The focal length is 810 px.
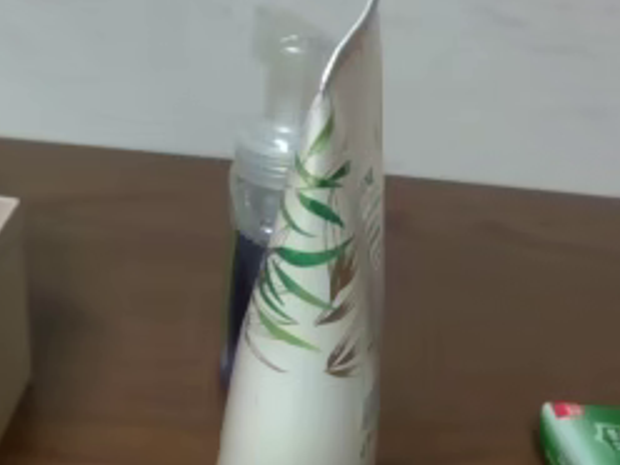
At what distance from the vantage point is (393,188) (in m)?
0.613

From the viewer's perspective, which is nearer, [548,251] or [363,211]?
[363,211]

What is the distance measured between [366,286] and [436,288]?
296mm

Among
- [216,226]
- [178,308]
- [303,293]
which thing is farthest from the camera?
[216,226]

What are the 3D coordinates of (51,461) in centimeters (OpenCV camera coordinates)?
(-10.8, 9.5, 33.1)

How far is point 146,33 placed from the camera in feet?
1.883

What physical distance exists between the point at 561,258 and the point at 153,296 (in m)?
0.273

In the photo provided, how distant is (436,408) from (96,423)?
16.0cm

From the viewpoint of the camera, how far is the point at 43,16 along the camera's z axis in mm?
565

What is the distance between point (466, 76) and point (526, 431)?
29.4 cm

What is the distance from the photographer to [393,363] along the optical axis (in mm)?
420

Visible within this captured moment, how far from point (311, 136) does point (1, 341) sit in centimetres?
19.4

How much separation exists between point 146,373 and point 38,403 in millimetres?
52

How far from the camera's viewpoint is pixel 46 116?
23.68 inches

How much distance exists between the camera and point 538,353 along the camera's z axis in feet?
1.452

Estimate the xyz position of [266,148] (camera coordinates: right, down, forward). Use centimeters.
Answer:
(-1.7, -3.3, 32.4)

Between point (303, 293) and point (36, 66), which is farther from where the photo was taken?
point (36, 66)

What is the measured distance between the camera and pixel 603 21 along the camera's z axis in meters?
0.576

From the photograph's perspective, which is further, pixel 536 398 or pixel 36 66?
pixel 36 66

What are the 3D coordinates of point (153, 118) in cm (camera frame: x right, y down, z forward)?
(-11.6, -8.4, 60.4)

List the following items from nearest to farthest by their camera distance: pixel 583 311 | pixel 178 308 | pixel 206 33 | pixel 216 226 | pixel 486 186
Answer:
1. pixel 178 308
2. pixel 583 311
3. pixel 216 226
4. pixel 206 33
5. pixel 486 186

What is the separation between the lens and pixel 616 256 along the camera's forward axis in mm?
559

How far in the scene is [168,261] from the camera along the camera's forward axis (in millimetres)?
484
